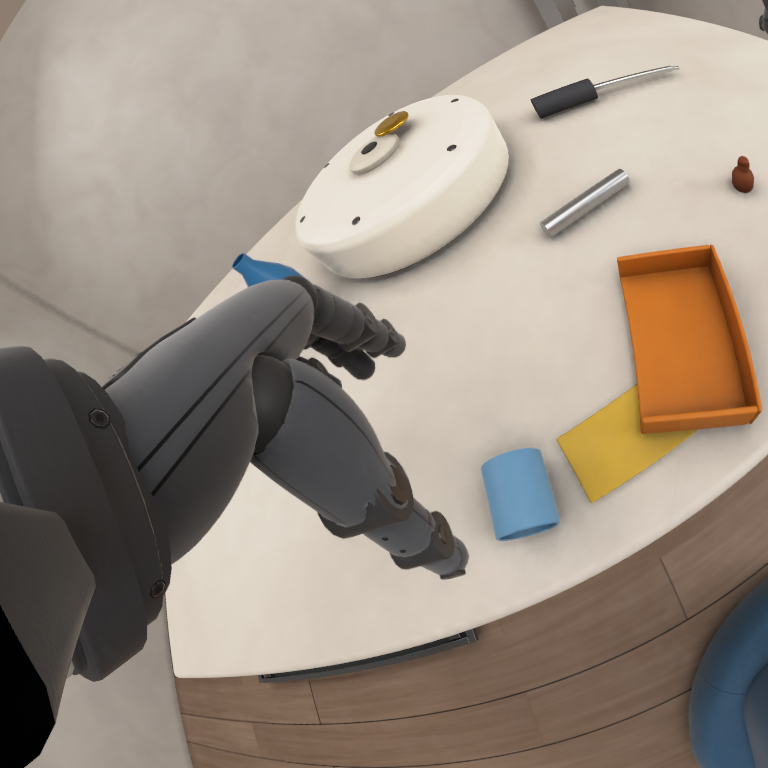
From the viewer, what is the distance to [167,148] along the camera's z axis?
5.467 feet

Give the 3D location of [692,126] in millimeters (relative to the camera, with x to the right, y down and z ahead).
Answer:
(386, -322, 279)

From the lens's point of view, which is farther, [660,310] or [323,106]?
[323,106]

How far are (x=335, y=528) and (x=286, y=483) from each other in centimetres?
2.7

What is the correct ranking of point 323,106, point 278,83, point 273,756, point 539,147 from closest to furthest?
point 539,147, point 273,756, point 278,83, point 323,106

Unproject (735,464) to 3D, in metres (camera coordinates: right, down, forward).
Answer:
(0.249, 0.057, 0.181)

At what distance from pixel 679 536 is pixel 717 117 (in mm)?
853

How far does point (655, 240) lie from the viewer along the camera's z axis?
0.915ft

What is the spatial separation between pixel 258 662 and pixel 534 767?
87.7 cm

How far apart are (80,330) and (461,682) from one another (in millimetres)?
3216

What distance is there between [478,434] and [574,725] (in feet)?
3.032

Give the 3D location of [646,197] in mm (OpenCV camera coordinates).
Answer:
(278, -197, 298)

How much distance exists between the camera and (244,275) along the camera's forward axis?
0.433 meters

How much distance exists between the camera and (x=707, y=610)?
1.735ft

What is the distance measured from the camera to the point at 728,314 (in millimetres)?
207

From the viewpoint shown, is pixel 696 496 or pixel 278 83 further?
pixel 278 83

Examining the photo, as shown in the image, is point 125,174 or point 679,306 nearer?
point 679,306

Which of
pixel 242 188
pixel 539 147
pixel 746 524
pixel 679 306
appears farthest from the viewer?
pixel 242 188

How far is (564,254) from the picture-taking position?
1.110 feet

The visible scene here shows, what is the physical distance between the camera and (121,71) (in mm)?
1200

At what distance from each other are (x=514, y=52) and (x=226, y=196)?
198.0cm

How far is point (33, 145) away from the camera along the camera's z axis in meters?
1.238

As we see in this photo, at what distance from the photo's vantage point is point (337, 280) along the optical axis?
559mm
